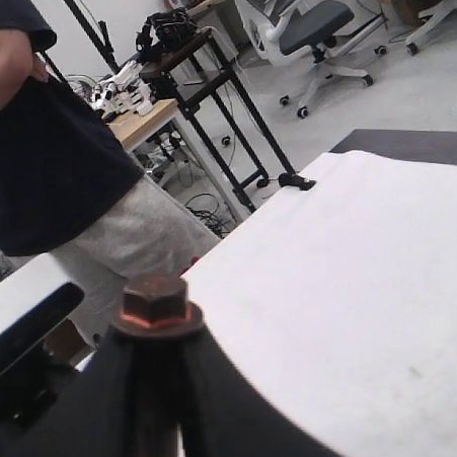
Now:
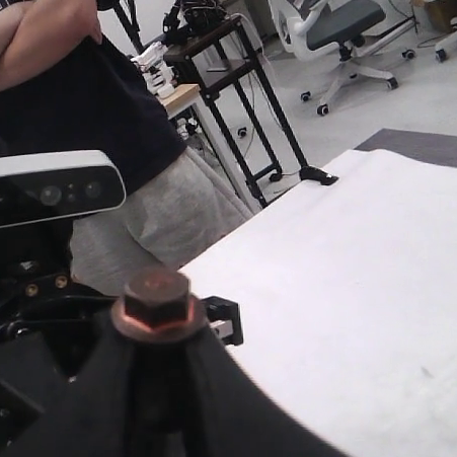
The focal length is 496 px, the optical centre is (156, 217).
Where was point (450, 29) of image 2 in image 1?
[419, 23]
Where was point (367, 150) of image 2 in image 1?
[341, 152]
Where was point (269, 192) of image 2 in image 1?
[257, 198]
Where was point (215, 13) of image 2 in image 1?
[186, 28]
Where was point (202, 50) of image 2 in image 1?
[177, 64]
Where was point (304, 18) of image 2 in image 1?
[275, 25]
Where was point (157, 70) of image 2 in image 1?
[135, 88]
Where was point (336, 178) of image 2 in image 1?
[314, 183]
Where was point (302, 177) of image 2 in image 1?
[282, 184]
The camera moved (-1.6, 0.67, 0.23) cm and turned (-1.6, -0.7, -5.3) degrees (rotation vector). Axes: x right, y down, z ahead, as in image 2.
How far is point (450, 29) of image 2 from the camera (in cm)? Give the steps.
Match in image 1: (419, 23)
Lens distortion: small
Without the rotation = (419, 23) rotated by (1.6, 0.7, 5.3) degrees = (447, 31)
Shift in x = 447 - 450 = -3 px, too small to triangulate
Estimated depth ≈ 307.4 cm
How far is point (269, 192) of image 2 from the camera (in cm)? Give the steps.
Match in image 1: (257, 198)
Lens distortion: small
Without the rotation = (257, 198) rotated by (1.6, 0.7, 5.3) degrees = (265, 194)
Shift in x = 265 - 269 = -4 px, too small to triangulate
Estimated depth ≈ 244.8 cm
